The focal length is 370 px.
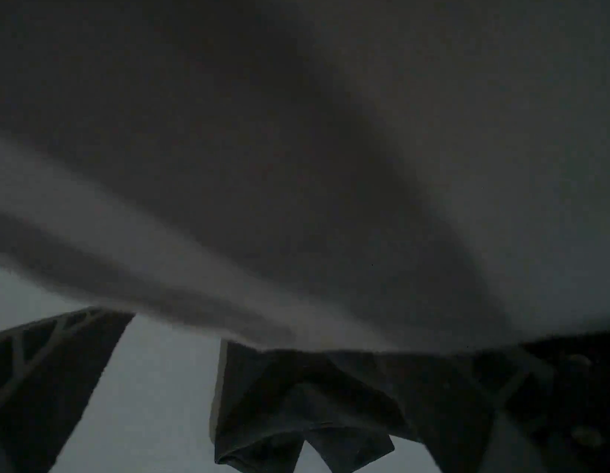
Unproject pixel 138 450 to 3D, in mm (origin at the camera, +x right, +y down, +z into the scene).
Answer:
(-108, 146, 224)

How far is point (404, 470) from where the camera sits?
0.949 ft

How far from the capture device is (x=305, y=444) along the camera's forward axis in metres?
0.268

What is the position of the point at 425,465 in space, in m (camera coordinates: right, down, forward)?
(0.102, 0.189, 0.297)

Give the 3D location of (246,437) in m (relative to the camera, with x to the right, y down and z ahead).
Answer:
(-0.037, 0.134, 0.235)

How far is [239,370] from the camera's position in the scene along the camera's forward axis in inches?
10.21

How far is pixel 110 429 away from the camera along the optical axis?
0.222m

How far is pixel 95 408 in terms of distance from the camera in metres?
0.223

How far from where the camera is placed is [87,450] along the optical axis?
0.692ft

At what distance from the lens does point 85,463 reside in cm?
20.7

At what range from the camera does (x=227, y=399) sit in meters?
0.251

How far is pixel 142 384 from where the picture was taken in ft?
0.792
